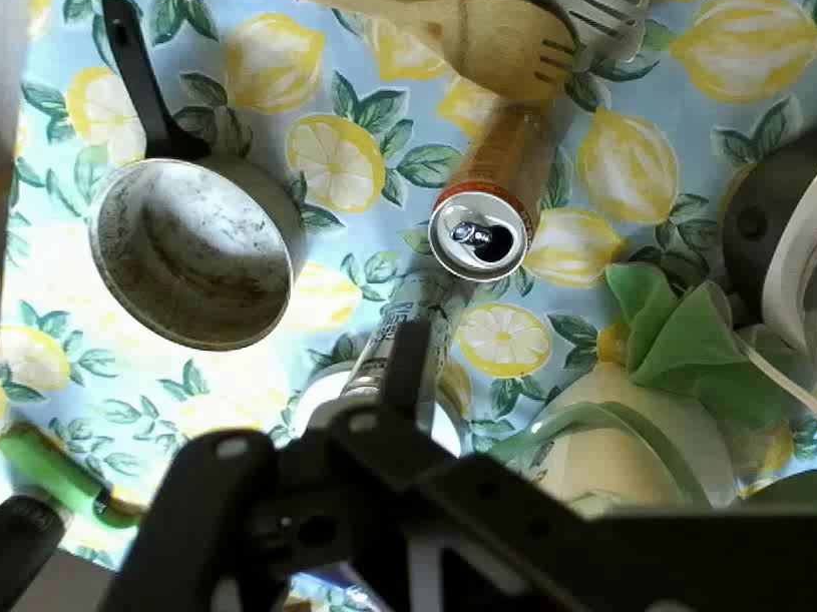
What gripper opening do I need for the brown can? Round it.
approx. 5 centimeters

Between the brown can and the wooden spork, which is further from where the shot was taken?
the wooden spork

